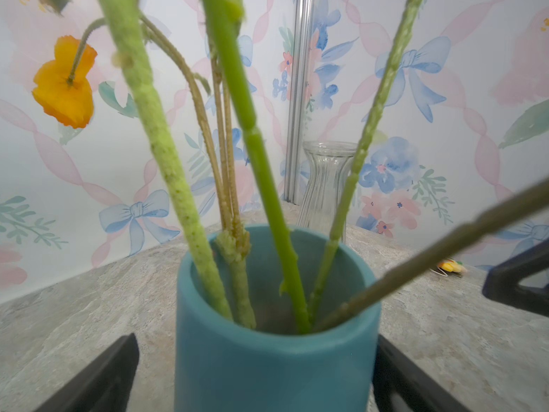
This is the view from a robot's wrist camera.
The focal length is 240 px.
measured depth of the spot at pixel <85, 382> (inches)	2.4
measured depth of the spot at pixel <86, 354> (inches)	10.4
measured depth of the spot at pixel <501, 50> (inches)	18.9
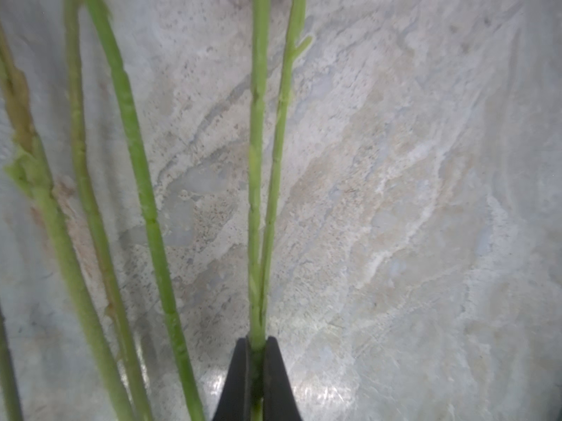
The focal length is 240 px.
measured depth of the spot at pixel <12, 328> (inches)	3.3
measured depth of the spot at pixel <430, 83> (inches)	6.2
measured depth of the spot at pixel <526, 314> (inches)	6.8
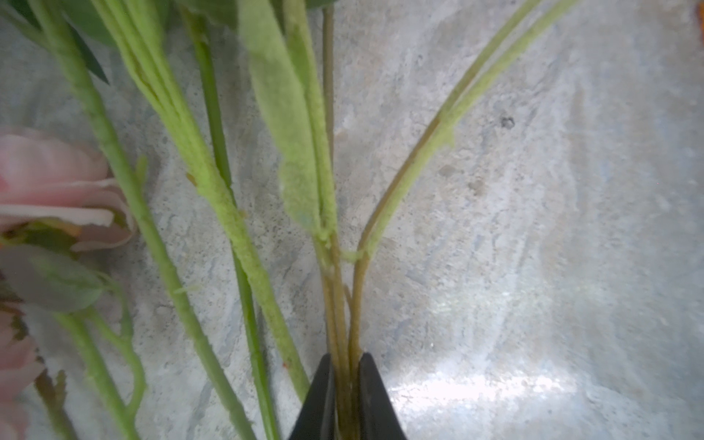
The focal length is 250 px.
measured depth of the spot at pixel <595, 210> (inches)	3.8
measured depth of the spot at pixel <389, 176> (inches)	4.1
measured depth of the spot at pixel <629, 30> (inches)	3.6
